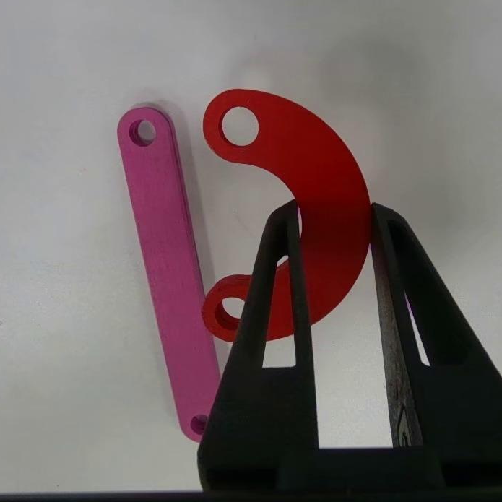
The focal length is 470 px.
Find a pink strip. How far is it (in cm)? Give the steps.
Pixel: (152, 162)
Opposite edges: (148, 278), (198, 268)
Size in the image = √((198 − 148)² + (278 − 268)²) = 51 px
True size ≈ 1.9 cm
Distance = focal length × true size ÷ size in the image = 470 × 1.9 ÷ 51 = 17.5 cm
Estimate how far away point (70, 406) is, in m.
0.19
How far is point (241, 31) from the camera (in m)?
0.16
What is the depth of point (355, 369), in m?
0.18
